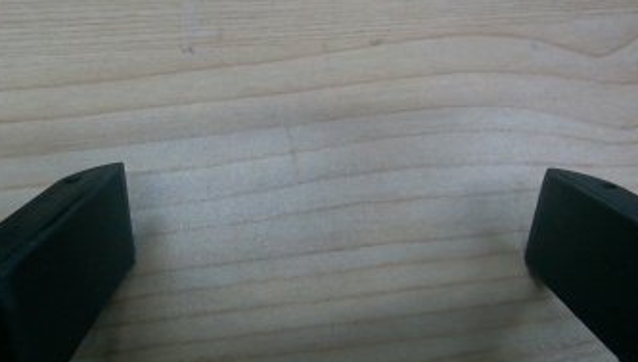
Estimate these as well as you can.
The estimated depth of the surface at (355, 67) from the camera is 12.3 centimeters.
The distance from the camera to the surface at (617, 20) is 13.6 centimeters.
Along the camera's viewing axis, the surface at (524, 54) is 12.8 centimeters out.
In this photo, of the surface at (453, 25) and the surface at (426, 200), the one closer to the camera is the surface at (426, 200).
